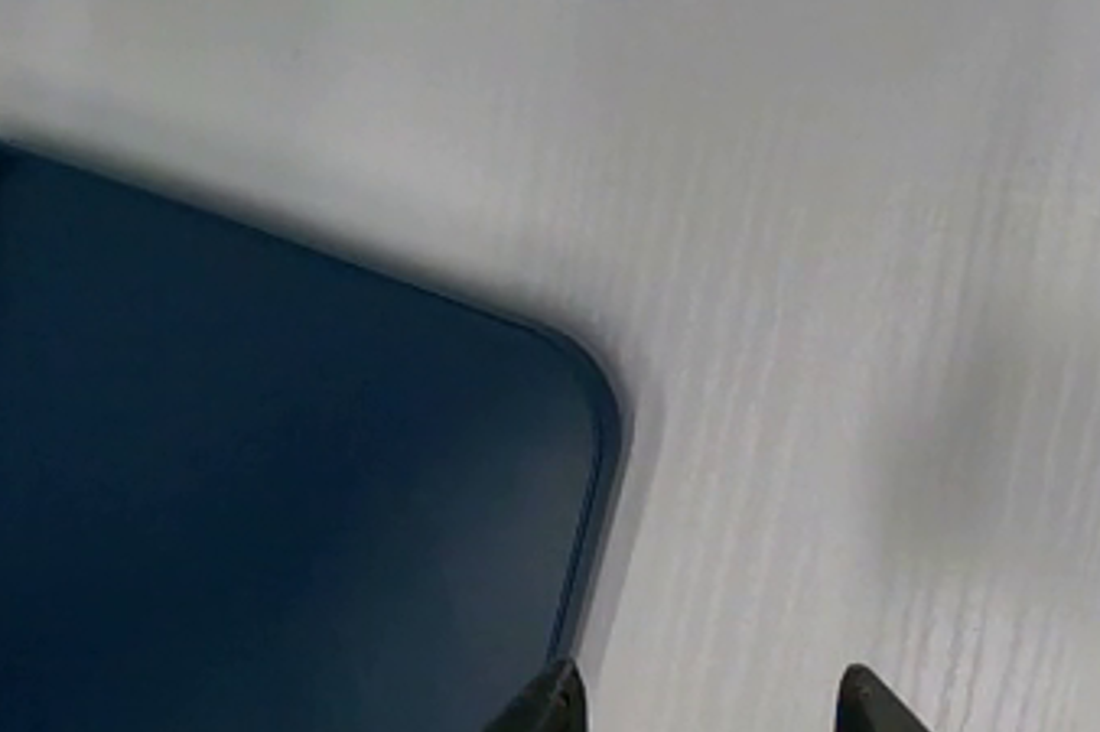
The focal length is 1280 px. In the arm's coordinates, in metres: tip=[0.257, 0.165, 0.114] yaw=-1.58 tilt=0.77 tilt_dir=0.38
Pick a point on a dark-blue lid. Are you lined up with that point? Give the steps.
Dark-blue lid: pixel (239, 512)
Spot straight below the gripper: (894, 553)
Offset right in the picture ≈ -0.151 m
Offset up in the picture ≈ 0.000 m
Picture right, in the arm's axes = (cos(yaw), sin(yaw)) = (cos(-1.58), sin(-1.58)) = (-0.009, -1.000)
Picture up, in the arm's axes = (-sin(yaw), cos(yaw)) = (1.000, -0.009)
Move = offset right × picture right + offset up × picture up = -0.151 × (-0.009, -1.000) + 0.000 × (1.000, -0.009) = (0.001, 0.151) m
New position = tip + move = (0.257, 0.165) + (0.001, 0.151) = (0.258, 0.316) m
Distance to move = √(0.001² + 0.151²) = 0.151 m
Lined up (within 0.02 m)? 0.151 ≥ 0.02, so no
